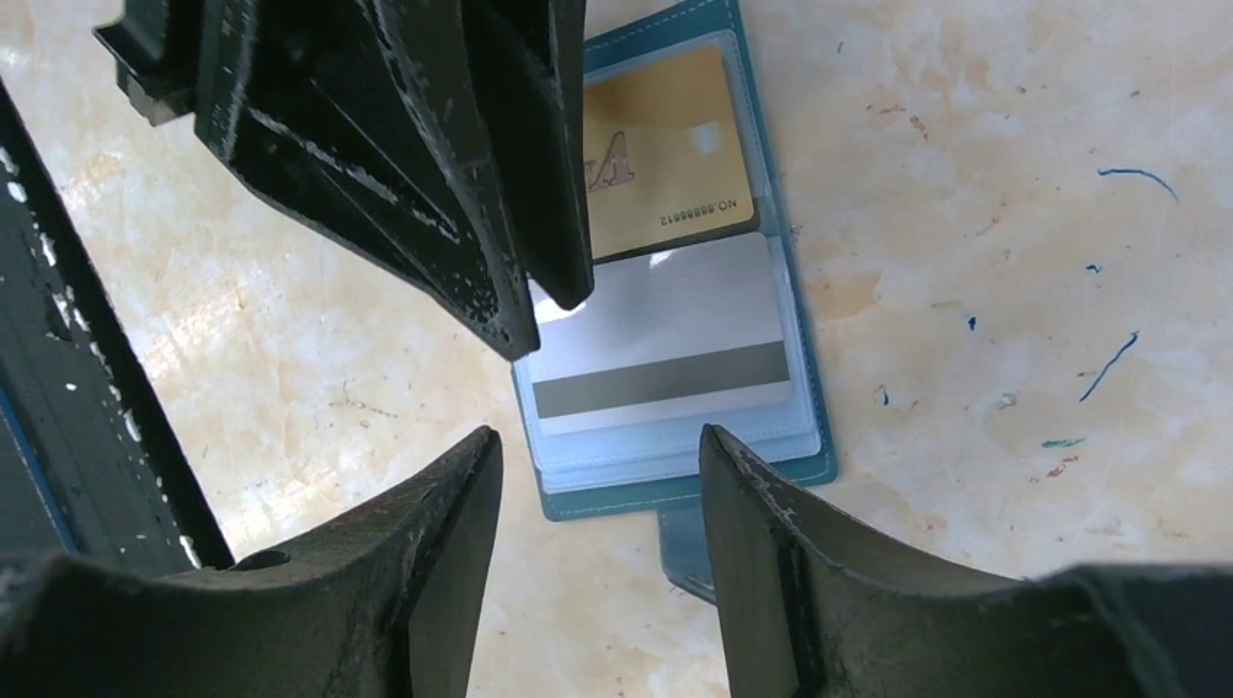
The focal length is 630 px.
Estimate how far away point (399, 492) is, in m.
0.102
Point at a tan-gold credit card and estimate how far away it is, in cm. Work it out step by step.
Location: (672, 157)
Edge pixels: (638, 64), (676, 240)
Apparent size = sqrt((676 - 638)^2 + (240 - 64)^2) = 180 px
Physical size ≈ 6.1 cm
Depth = focal length * physical size / apparent size = 630 * 6.1 / 180 = 21.4 cm
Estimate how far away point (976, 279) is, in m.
0.190
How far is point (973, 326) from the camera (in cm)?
19.2
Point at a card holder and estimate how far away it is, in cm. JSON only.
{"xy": [809, 381], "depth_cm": 20.4}
